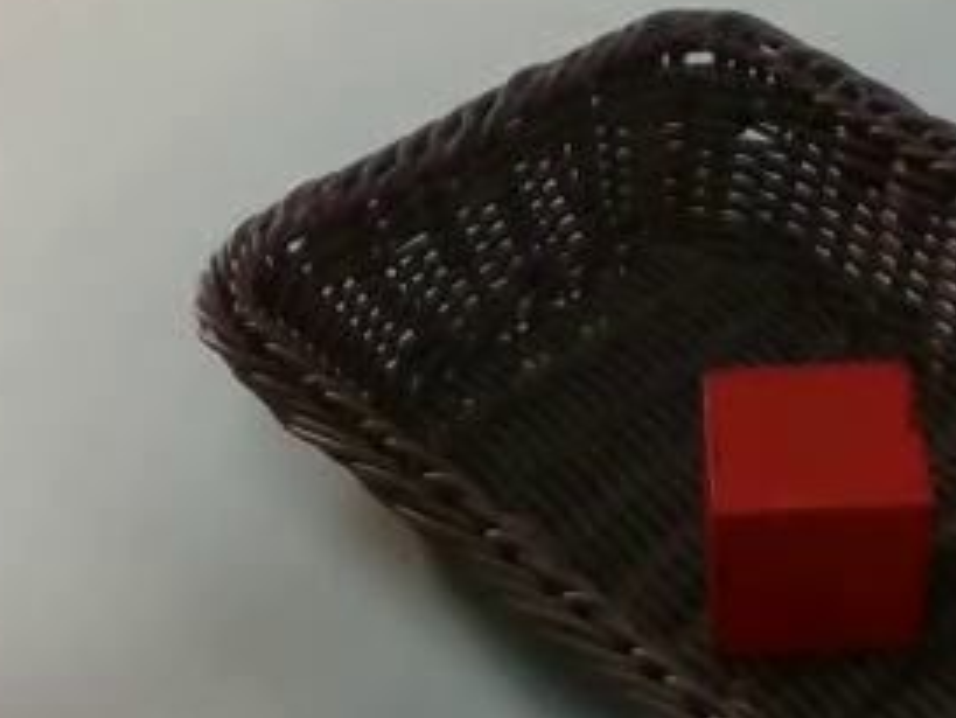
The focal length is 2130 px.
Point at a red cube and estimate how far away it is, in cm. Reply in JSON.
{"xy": [814, 506], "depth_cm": 47.5}
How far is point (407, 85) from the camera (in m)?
0.71
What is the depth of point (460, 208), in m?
0.58
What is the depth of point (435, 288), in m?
0.58
